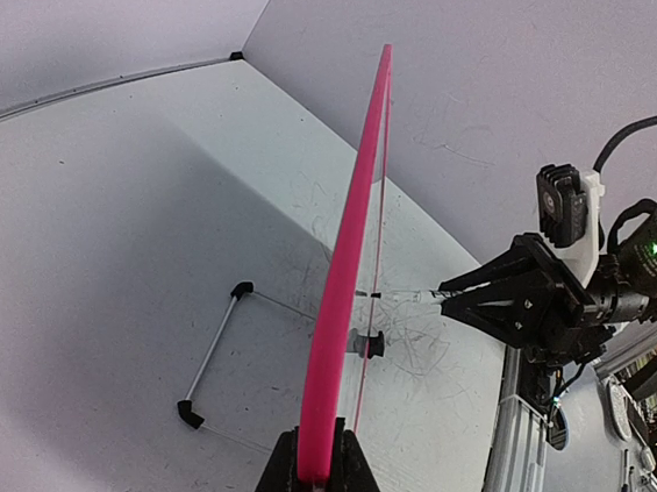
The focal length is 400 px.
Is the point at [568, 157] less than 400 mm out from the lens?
No.

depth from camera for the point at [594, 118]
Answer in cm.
54.8 cm.

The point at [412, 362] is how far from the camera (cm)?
46.0 cm.

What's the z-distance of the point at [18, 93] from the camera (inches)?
14.2 in.

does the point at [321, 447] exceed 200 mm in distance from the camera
No.

